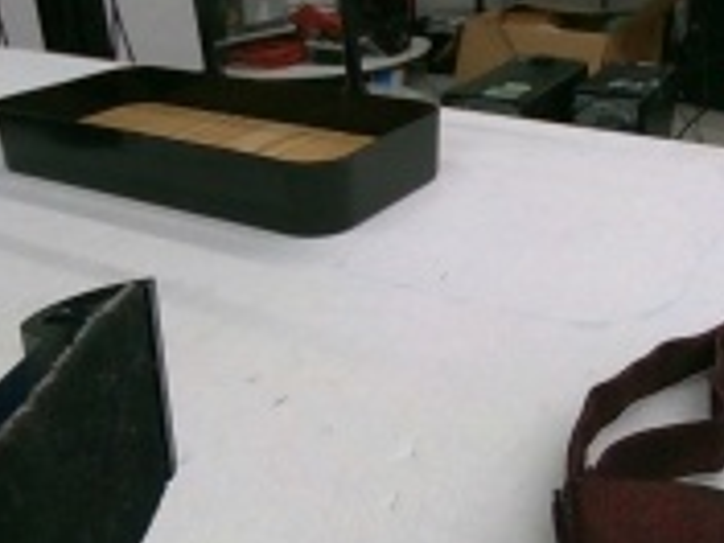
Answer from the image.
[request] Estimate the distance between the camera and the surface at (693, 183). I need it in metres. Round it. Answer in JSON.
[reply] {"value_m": 0.38}
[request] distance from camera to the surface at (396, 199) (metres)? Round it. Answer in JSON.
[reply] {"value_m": 0.37}
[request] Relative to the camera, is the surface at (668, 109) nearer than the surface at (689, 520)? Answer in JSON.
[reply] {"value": false}
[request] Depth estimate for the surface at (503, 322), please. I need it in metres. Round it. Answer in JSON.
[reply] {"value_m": 0.28}
